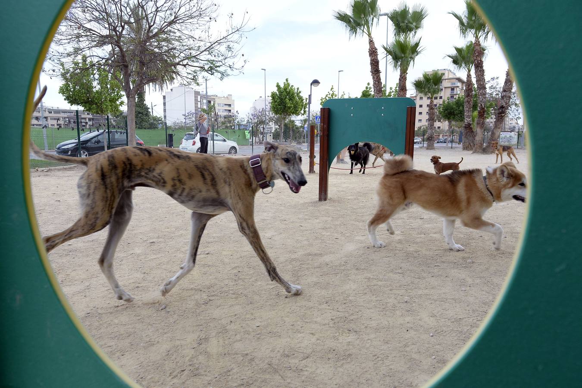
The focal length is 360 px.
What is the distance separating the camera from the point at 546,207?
4.02 ft

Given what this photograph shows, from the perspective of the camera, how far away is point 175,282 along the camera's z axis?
3.47 m

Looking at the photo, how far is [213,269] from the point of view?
4293mm

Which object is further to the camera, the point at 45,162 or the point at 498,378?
the point at 45,162

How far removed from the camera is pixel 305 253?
4852 millimetres

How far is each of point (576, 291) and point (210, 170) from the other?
2.85 m

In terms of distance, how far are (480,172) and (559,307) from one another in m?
3.82

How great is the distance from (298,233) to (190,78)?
41.0 ft

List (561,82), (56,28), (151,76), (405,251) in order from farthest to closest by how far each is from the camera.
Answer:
(151,76)
(405,251)
(56,28)
(561,82)

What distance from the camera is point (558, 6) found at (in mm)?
1180

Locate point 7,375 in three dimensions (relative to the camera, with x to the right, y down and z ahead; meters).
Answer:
(-1.23, 0.79, 1.58)

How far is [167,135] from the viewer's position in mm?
21453

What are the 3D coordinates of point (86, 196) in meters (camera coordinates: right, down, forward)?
(-1.64, 0.02, 2.90)

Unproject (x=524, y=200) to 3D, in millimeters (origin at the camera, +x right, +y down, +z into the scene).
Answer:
(2971, 85, 4609)

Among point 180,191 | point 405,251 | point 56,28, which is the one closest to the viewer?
point 56,28

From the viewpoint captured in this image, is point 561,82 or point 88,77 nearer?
point 561,82

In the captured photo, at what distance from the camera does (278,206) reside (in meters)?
8.04

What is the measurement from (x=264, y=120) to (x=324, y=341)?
47.9m

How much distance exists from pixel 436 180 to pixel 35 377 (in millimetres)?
4523

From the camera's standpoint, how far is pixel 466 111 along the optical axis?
86.8 ft

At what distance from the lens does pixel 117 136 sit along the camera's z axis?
18.2 meters

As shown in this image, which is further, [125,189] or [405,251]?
[405,251]

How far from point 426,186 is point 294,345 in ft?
9.84
